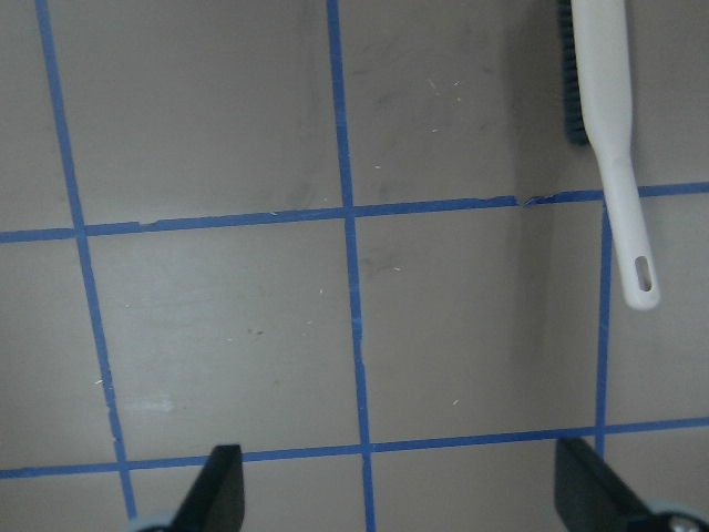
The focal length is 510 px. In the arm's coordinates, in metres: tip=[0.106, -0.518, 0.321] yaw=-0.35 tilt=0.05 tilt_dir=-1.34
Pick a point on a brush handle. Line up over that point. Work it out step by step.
Brush handle: pixel (599, 19)
Where the gripper would land: (363, 279)
Error right in the image ≈ 0.181 m
Error up in the image ≈ 0.205 m
Image right, in the arm's axes = (cos(yaw), sin(yaw)) = (cos(-0.35), sin(-0.35)) = (0.939, -0.343)
Image up, in the arm's axes = (-sin(yaw), cos(yaw)) = (0.343, 0.939)
Move = error right * image right + error up * image up = 0.181 * (0.939, -0.343) + 0.205 * (0.343, 0.939) = (0.240, 0.130) m
New position = tip + move = (0.106, -0.518) + (0.240, 0.130) = (0.346, -0.388) m
Distance to move = sqrt(0.240^2 + 0.130^2) = 0.273 m
Lined up before the move (within 0.02 m)? 0.273 >= 0.02, so no
